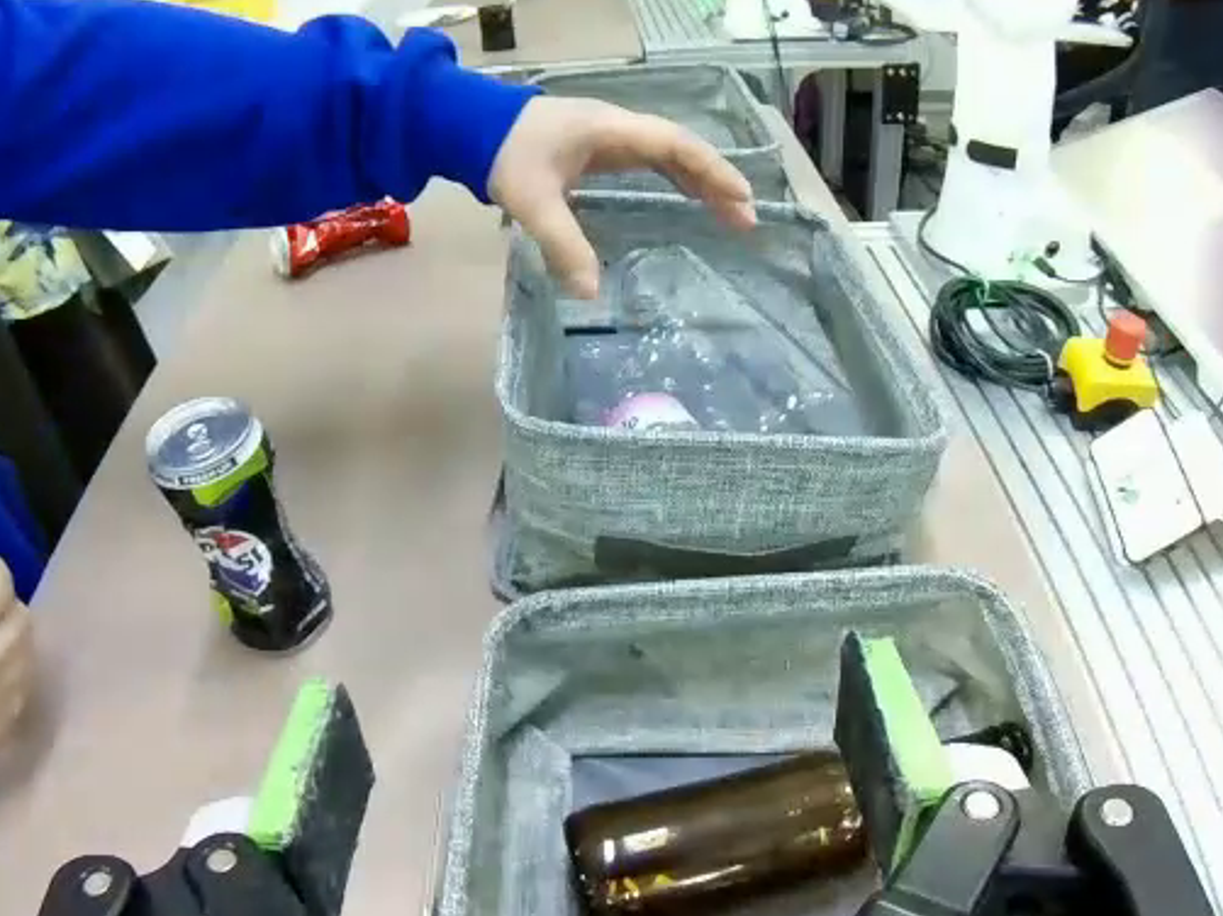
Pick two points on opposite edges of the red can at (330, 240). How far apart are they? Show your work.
Real size ~ 12.4 cm
Edges: (274, 257), (407, 218)
Apparent size = sqrt((407 - 274)**2 + (257 - 218)**2) = 139 px
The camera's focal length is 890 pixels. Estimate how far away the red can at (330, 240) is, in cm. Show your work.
Depth = focal length * real size / apparent size = 890 * 12.4 / 139 = 79.4 cm
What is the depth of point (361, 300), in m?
0.714
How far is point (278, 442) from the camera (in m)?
0.581
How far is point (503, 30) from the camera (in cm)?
179.4
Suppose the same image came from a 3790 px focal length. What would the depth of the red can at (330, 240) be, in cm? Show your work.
Depth = focal length * real size / apparent size = 3790 * 12.4 / 139 = 338.1 cm
